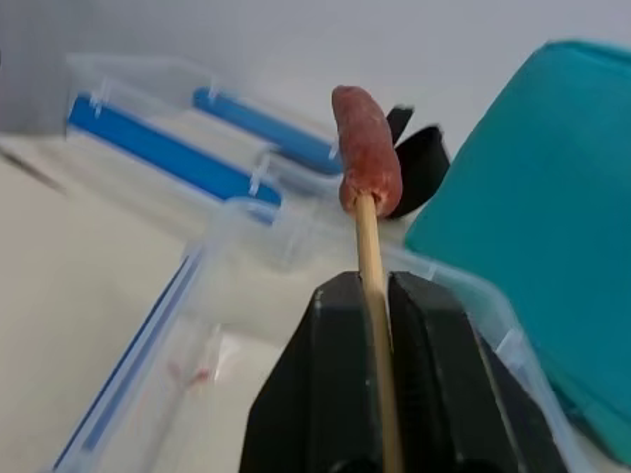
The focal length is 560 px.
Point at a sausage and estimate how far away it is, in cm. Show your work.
Pixel: (363, 132)
Endpoints: (340, 152), (393, 148)
Size in the image = √((393 − 340)² + (152 − 148)²) = 53 px
Real size ≈ 1.4 cm
Distance from the camera = focal length × real size ÷ size in the image = 560 × 1.4 ÷ 53 = 14.8 cm
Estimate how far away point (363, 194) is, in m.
0.131
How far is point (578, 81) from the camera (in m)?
0.359
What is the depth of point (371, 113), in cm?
16.5
